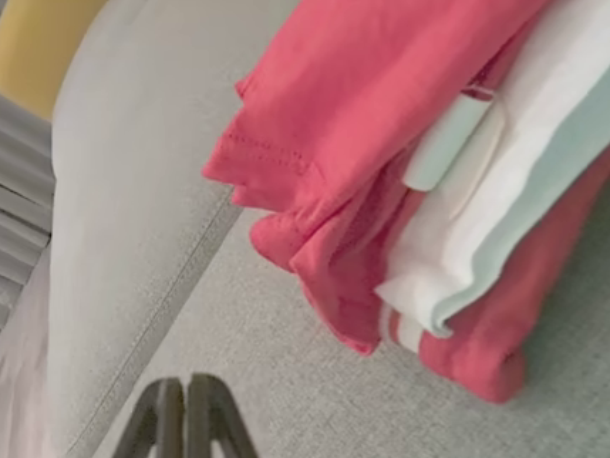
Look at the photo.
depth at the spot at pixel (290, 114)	228 mm
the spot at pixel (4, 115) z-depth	3440 mm
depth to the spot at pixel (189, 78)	752 mm
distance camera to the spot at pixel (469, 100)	178 mm
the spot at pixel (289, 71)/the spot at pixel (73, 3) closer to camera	the spot at pixel (289, 71)
